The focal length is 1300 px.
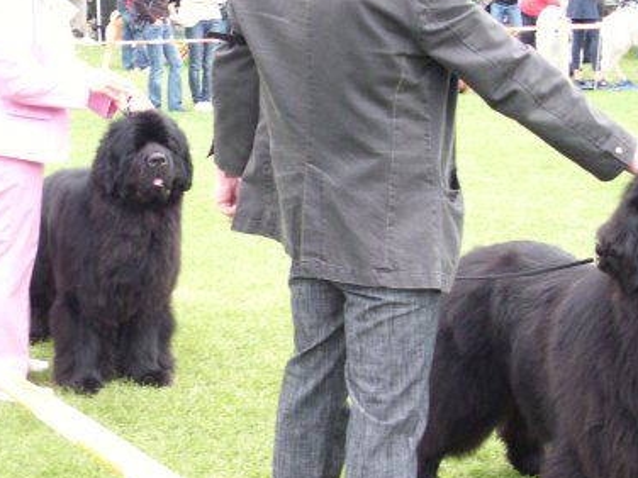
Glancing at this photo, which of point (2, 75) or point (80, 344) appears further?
point (80, 344)

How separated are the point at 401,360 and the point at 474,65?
2.69 feet

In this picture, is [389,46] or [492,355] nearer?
[389,46]

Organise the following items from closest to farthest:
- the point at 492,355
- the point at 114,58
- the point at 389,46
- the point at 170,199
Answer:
the point at 389,46 → the point at 492,355 → the point at 170,199 → the point at 114,58

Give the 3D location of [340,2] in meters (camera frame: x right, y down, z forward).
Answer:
(0.05, -0.60, 3.27)

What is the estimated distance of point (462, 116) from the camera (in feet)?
55.6

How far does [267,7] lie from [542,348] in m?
1.50

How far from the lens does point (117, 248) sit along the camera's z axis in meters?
6.07

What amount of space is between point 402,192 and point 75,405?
3.07 m

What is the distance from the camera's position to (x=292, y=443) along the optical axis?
12.7 feet

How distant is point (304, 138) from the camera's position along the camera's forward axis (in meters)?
3.43

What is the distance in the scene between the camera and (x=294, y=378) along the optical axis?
3824 millimetres

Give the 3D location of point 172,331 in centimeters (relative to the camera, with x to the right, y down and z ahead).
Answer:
(-74, 46, 654)

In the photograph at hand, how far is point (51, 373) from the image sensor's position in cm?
653

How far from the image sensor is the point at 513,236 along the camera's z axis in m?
9.23

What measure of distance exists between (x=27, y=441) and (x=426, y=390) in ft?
8.08

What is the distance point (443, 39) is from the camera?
3.24 metres

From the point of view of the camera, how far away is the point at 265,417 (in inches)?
230

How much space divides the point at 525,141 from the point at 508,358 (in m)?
10.1

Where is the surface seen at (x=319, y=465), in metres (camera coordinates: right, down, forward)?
(0.00, 0.67, 3.89)

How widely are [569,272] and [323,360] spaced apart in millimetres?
1031

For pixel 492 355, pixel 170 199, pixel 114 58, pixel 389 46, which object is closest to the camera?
pixel 389 46

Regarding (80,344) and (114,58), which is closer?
(80,344)
